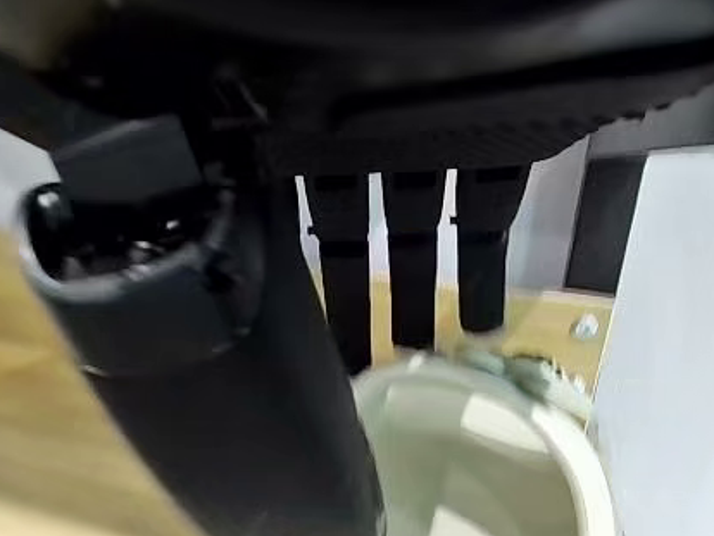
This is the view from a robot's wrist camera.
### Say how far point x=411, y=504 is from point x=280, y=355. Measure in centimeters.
~8.3 centimeters

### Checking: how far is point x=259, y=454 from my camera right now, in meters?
~0.062 meters

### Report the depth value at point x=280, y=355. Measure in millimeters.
~60 millimeters

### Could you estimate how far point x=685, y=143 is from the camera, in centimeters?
~6.5 centimeters

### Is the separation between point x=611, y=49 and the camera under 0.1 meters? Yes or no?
yes

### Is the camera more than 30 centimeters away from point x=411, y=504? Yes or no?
no

